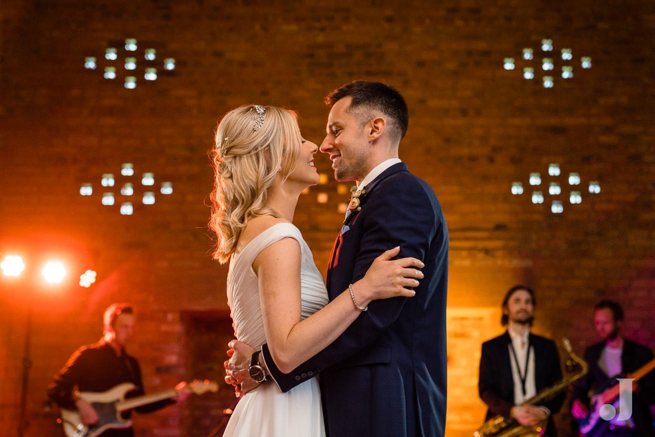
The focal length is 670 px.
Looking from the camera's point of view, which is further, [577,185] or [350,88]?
[577,185]

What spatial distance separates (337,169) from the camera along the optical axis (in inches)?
99.9

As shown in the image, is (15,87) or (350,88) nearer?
(350,88)

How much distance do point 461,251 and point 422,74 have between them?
67.6 inches

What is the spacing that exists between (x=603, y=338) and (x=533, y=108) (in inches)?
85.8

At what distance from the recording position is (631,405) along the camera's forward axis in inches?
211

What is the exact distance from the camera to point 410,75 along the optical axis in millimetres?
6391

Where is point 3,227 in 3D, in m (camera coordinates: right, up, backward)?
(-2.95, -0.08, -6.14)

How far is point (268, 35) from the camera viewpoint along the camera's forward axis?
646 cm

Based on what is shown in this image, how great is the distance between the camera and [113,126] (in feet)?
20.7

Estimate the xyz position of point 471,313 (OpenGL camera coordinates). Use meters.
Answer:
(1.28, -0.85, -5.98)

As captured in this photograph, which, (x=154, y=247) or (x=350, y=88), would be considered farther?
(x=154, y=247)

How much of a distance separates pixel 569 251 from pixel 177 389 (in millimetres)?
3679

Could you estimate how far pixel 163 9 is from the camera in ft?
21.3

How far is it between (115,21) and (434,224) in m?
5.35

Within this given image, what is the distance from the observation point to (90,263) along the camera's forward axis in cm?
610

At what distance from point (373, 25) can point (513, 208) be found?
85.8 inches

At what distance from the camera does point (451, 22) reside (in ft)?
21.2

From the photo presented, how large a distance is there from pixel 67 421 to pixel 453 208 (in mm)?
3762

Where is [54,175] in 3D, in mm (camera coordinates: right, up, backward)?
(-2530, 402, -6242)

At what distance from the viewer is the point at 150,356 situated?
5926 millimetres
